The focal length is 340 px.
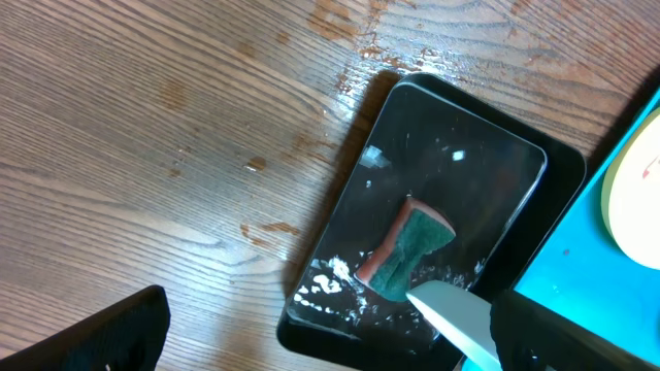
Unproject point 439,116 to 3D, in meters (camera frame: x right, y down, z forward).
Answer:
(0.094, -0.061, 0.292)

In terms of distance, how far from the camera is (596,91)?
299 mm

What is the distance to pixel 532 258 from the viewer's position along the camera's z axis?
1.001ft

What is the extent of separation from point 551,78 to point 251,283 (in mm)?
335

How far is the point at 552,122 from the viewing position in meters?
0.305

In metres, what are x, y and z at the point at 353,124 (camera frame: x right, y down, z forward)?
(0.019, -0.054, 0.289)

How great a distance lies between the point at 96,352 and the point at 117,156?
0.843 feet

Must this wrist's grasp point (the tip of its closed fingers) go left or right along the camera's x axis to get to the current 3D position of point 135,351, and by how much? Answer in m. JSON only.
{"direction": "left", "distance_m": 0.047}

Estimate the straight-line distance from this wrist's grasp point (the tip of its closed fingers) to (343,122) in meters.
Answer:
0.213

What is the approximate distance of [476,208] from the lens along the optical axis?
324mm

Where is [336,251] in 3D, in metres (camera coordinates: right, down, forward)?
(0.005, 0.063, 0.326)

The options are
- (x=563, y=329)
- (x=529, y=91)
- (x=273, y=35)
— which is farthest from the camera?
(x=529, y=91)

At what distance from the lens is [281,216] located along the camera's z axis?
310 millimetres

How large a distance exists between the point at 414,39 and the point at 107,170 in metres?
0.278

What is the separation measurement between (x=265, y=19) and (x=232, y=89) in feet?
0.196

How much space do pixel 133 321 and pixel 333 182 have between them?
233 millimetres

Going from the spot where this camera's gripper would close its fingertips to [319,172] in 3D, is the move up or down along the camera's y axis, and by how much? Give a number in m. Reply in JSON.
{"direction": "up", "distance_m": 0.046}

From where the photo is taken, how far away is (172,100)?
0.269 m

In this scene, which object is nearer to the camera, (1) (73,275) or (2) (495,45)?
(2) (495,45)

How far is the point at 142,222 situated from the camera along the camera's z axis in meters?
0.299

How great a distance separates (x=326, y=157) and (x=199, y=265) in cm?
15.9

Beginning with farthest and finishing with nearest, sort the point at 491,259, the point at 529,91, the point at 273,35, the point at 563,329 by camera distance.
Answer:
1. the point at 491,259
2. the point at 529,91
3. the point at 273,35
4. the point at 563,329

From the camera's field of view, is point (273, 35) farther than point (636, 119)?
No

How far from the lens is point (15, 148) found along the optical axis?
0.269m

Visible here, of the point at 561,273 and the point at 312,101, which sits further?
the point at 561,273

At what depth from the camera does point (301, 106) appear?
0.920 feet

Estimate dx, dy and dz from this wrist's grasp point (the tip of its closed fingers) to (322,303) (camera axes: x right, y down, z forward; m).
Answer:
(-0.009, 0.086, 0.248)
